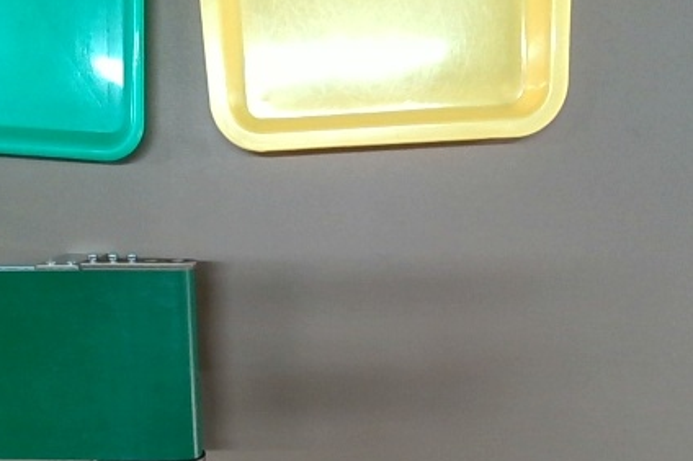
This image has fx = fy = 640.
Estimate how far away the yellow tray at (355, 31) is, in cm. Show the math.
Actual span ≈ 26.5 cm
Opposite edges: (205, 36), (567, 36)
Span in pixels = 567 − 205 = 362 px
Distance = focal length × actual span / span in pixels = 640 × 26.5 / 362 = 46.9 cm
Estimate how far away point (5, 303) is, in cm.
45.7
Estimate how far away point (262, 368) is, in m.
0.543
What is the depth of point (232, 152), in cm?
50.0
